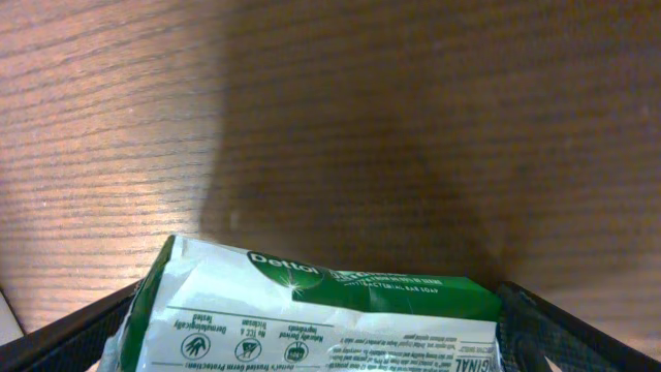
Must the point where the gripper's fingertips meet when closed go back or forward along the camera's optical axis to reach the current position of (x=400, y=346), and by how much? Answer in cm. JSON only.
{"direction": "back", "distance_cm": 1.7}

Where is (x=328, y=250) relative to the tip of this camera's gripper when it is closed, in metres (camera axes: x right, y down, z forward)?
(0.001, -0.015, 0.006)

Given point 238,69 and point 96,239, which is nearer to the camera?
point 238,69

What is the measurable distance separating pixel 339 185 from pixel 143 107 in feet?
0.200

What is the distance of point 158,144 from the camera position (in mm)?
99

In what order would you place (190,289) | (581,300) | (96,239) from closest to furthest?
(190,289), (581,300), (96,239)

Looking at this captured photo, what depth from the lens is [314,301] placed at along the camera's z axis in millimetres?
74

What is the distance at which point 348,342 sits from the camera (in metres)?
0.076

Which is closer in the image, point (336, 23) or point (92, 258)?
point (336, 23)

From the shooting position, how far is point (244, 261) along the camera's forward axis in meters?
0.076

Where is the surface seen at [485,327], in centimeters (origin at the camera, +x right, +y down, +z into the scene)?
(3.9, 3.5, 8.2)

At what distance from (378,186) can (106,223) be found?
0.093 meters

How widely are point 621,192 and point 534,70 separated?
3.7 cm

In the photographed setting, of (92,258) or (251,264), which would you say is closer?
(251,264)

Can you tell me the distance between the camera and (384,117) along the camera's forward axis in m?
0.085

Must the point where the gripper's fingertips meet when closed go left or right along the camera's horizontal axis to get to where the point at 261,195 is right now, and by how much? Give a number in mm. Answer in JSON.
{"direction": "left", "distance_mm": 19}

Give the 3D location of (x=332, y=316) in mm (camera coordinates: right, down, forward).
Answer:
(1, 29, 75)

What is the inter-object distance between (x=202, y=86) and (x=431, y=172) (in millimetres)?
65

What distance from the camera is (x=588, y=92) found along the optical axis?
0.074m

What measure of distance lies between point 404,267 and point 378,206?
0.81 inches

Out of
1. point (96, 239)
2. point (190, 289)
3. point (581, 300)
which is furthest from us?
point (96, 239)

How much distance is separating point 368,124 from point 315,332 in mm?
51

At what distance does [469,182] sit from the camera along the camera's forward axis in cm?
8.6

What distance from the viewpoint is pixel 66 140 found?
10.5 cm

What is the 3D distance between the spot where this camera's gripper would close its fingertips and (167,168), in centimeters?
6.3

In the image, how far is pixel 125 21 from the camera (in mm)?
89

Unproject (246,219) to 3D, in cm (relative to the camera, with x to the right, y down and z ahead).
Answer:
(-2.5, 1.1, 10.3)
